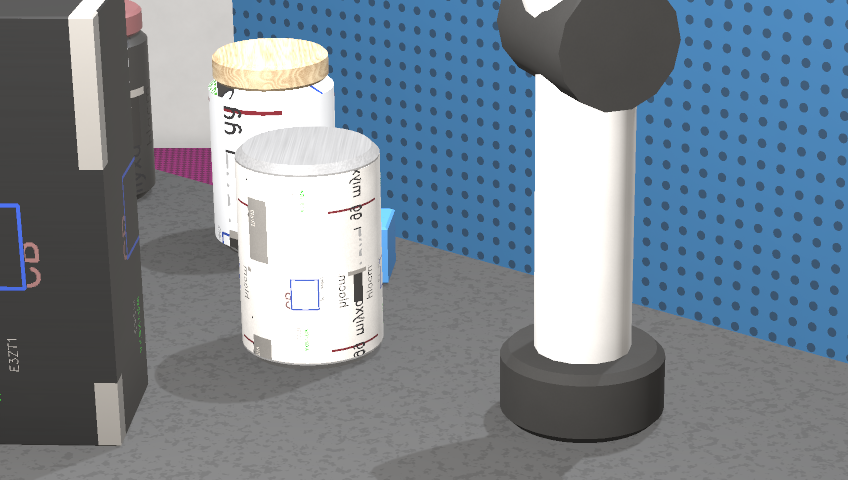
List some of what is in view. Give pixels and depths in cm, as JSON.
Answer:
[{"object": "can", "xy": [310, 246], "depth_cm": 105.8}]

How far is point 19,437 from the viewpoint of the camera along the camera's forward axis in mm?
1003

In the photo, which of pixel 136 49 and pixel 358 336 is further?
pixel 136 49

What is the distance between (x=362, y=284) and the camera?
1.078 metres

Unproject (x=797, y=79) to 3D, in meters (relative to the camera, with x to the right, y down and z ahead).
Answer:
(0.234, -0.100, 1.325)

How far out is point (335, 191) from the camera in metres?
1.052

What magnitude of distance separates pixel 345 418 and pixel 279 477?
69 mm

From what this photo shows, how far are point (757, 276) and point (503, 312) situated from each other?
28.9cm

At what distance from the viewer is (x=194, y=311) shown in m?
1.162

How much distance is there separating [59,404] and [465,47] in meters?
0.580

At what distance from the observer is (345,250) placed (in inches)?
41.91

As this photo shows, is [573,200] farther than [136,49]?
No

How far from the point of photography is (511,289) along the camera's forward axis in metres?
1.188

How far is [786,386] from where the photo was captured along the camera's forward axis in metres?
1.058

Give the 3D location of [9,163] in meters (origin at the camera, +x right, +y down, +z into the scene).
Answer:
(-0.187, -0.035, 0.956)

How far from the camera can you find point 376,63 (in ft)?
5.107

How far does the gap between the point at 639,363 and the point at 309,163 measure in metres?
0.192

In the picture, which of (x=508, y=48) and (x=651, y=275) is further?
(x=651, y=275)
